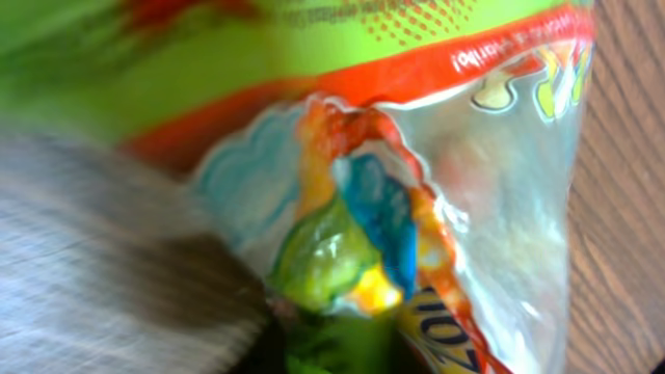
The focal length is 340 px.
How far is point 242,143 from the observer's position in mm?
78

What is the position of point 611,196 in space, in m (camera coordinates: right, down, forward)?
(0.133, 0.005, 0.157)

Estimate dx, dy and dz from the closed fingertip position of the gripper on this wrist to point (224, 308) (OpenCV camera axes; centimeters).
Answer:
(-2.9, 0.0, 0.0)

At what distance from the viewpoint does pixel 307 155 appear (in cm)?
8.1

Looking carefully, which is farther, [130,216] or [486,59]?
[486,59]

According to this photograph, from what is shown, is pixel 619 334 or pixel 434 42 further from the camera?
pixel 619 334

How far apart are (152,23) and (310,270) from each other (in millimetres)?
60

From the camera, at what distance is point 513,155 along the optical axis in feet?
0.380

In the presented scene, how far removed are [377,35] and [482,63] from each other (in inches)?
1.46

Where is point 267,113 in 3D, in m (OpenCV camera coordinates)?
(-0.014, -0.017, 0.078)

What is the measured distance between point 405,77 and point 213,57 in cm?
4.9

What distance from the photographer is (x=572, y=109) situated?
122mm

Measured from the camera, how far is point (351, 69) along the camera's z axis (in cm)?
8.3

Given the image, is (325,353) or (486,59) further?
(486,59)

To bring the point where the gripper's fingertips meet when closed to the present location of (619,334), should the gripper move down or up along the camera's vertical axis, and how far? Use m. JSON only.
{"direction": "down", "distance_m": 0.060}

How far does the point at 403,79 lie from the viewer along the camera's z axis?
0.090 meters

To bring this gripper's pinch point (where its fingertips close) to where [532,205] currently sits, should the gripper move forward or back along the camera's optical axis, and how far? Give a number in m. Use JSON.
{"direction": "forward", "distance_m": 0.034}

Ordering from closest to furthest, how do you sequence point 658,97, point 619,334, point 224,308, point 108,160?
point 108,160
point 224,308
point 658,97
point 619,334

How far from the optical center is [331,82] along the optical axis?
0.082 m

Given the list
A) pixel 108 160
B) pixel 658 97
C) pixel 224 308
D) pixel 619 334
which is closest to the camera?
pixel 108 160

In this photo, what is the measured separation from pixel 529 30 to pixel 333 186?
0.255ft

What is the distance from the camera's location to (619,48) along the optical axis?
4.96 inches

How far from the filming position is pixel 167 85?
0.069 m

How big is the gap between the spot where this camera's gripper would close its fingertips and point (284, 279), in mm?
23

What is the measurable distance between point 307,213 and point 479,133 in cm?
6.4

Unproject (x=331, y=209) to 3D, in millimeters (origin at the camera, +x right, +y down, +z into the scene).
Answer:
(1, 6, 80)

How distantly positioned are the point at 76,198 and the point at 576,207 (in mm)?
181
